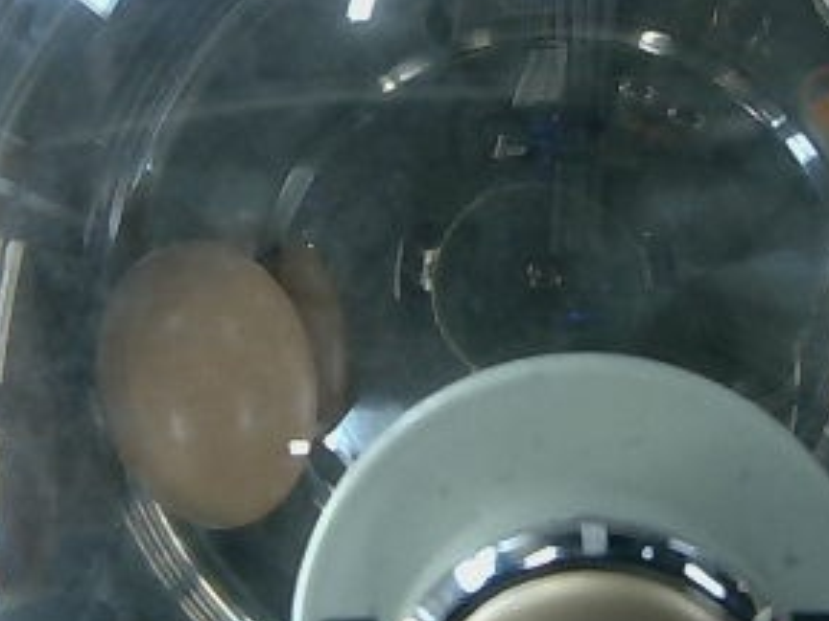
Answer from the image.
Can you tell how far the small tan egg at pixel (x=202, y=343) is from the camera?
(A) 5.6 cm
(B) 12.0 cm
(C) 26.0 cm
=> C
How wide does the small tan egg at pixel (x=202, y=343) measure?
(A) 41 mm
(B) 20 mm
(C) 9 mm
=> A
